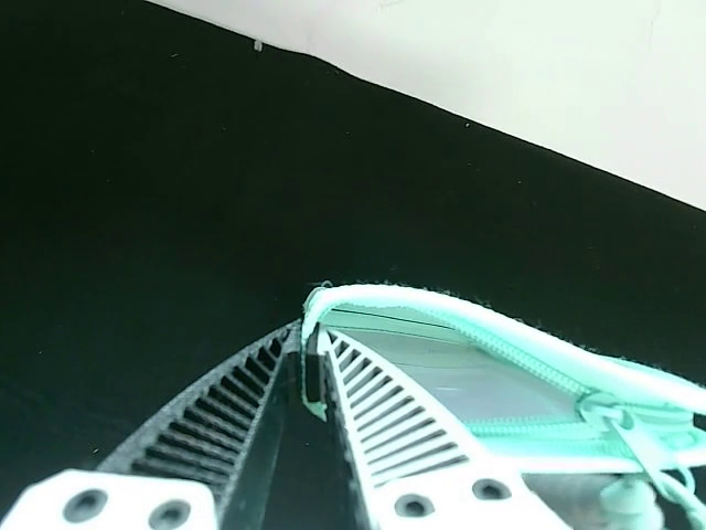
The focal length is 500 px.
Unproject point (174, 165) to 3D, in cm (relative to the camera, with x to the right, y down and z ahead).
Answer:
(-10.8, -6.1, 30.3)

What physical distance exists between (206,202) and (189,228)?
0.062 feet

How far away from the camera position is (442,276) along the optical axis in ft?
1.03

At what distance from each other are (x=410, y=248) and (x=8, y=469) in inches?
9.72

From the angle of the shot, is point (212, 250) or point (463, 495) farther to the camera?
point (212, 250)

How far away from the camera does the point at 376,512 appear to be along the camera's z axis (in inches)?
2.96

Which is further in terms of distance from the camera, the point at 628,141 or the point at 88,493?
the point at 628,141

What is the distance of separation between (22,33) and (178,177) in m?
0.14

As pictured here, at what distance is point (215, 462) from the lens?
3.44 inches

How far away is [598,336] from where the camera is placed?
323mm

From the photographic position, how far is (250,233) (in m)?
0.30

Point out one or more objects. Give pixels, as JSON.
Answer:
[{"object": "pouch", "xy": [496, 377]}]

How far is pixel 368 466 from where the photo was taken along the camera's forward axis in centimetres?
8.6

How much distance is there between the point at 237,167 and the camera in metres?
0.31

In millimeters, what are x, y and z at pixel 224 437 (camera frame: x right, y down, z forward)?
(-24, 32, 94)

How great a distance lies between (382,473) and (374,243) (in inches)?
9.20

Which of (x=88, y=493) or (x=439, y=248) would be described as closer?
(x=88, y=493)

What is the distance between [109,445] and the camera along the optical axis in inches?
10.08
